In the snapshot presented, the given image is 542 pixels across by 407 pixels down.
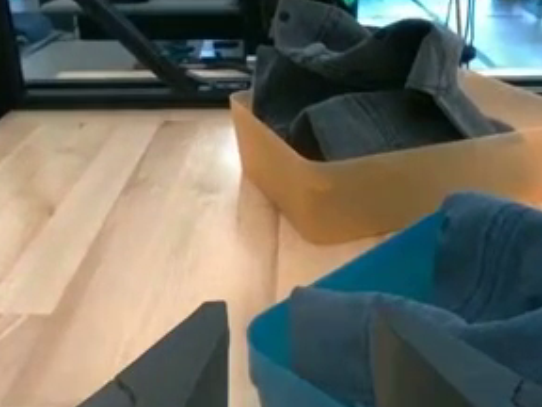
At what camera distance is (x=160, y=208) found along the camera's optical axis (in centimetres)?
50.5

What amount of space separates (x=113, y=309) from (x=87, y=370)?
0.056m

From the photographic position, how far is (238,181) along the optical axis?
21.69 inches

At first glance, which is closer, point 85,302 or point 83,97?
point 85,302

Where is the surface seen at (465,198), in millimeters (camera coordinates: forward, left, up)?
(327, -103, 2)

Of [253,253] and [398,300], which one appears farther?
[253,253]

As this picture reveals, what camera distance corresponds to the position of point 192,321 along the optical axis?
3.67 inches

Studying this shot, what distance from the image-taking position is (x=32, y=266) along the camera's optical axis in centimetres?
42.2

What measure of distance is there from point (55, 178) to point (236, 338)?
296 millimetres

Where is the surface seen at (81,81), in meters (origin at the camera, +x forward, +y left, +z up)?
(0.793, 0.248, 0.158)

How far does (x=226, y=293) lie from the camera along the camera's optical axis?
0.393 m

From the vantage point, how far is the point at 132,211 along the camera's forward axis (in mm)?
497

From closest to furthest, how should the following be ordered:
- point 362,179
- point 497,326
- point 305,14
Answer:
1. point 497,326
2. point 362,179
3. point 305,14

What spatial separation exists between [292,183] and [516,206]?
17.6 centimetres

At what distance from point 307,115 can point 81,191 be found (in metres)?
0.220

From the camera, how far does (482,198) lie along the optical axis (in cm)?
31.8

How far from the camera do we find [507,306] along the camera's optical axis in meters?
0.288
